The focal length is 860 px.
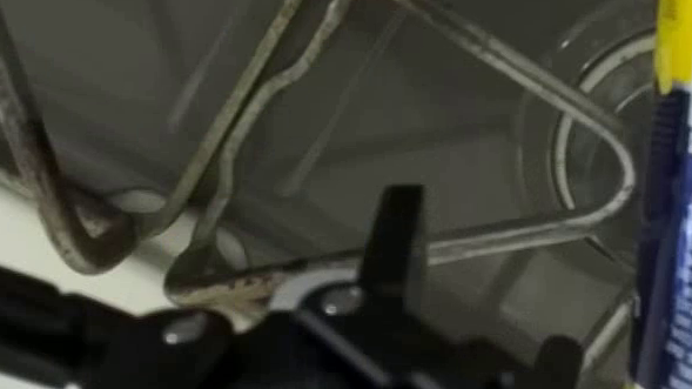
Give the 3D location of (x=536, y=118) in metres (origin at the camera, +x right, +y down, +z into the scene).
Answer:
(0.056, -0.023, 0.251)

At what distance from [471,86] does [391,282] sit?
13.4 cm

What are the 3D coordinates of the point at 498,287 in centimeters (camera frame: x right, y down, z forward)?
(4.8, 2.9, 26.7)

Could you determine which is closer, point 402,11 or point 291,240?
point 402,11

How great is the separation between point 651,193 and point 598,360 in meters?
0.109

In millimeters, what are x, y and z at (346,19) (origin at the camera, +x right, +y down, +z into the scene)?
(0, -50, 245)

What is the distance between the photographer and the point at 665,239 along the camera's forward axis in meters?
0.166

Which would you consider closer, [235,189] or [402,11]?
[402,11]

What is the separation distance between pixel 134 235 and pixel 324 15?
0.084 m

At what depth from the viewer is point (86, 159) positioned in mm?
272

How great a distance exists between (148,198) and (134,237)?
17 millimetres

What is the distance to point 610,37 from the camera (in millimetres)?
238

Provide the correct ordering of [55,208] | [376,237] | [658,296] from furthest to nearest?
1. [55,208]
2. [658,296]
3. [376,237]

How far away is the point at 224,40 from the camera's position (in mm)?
257

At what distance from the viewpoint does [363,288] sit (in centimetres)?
12.4

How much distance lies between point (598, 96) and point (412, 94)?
0.180ft

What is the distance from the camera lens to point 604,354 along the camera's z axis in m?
0.263

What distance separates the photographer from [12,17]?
10.23 inches

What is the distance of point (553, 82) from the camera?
20.0cm

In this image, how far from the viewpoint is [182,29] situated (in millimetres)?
258

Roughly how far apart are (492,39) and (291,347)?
0.107 metres

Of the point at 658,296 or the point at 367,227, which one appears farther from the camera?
the point at 367,227

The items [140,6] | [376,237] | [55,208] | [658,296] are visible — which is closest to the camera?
[376,237]
